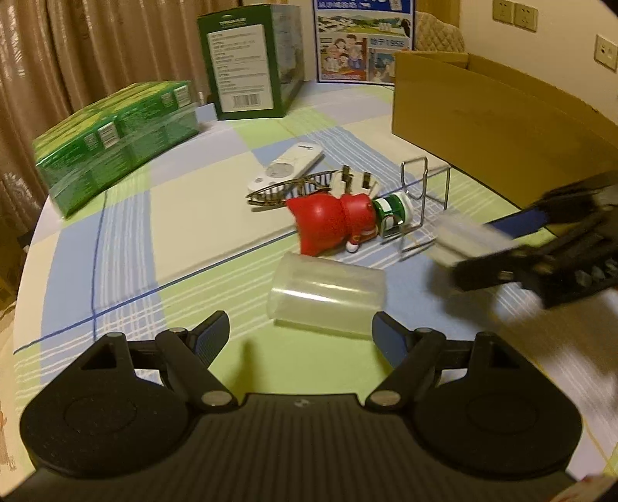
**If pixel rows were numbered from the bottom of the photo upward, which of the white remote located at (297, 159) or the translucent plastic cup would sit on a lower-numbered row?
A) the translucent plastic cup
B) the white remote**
A) the translucent plastic cup

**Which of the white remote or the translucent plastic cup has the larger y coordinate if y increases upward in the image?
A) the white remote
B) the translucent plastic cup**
A) the white remote

